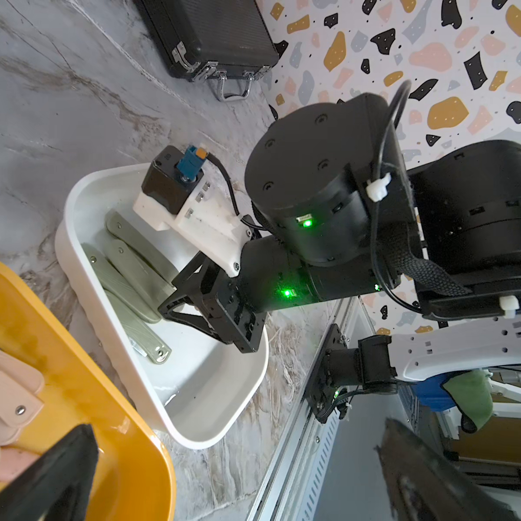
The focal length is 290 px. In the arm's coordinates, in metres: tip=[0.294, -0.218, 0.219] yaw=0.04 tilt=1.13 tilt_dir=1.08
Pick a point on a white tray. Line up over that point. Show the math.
White tray: pixel (189, 395)
Spot straight below the gripper: (42, 424)
Error right in the picture ≈ 0.139 m
Error up in the picture ≈ 0.023 m
Picture right, in the arm's axes = (cos(yaw), sin(yaw)) = (cos(0.04), sin(0.04)) = (0.999, 0.040)
Picture up, in the arm's axes = (-sin(yaw), cos(yaw)) = (-0.040, 0.999)
Move = error right × picture right + error up × picture up = 0.139 × (0.999, 0.040) + 0.023 × (-0.040, 0.999) = (0.138, 0.029) m
New position = tip + move = (0.294, -0.218) + (0.138, 0.029) = (0.432, -0.189) m
Length of the move = √(0.138² + 0.029²) = 0.141 m
Lined up already (within 0.02 m)? 0.141 ≥ 0.02, so no
